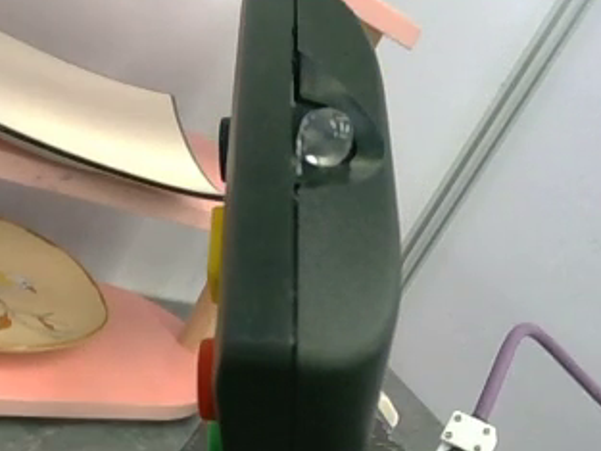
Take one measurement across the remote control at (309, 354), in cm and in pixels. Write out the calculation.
True size ~ 1.3 cm
Edge pixels: (218, 351), (388, 358)
Size in pixels = sqrt((388 - 218)**2 + (358 - 351)**2) = 170 px
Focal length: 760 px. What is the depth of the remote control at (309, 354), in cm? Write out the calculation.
Distance from the camera = focal length * true size / size in pixels = 760 * 1.3 / 170 = 5.8 cm
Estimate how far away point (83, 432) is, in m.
0.552
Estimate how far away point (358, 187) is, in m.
0.062
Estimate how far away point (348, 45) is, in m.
0.071
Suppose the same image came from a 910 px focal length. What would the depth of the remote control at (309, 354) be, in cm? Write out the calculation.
Distance from the camera = focal length * true size / size in pixels = 910 * 1.3 / 170 = 7.0 cm
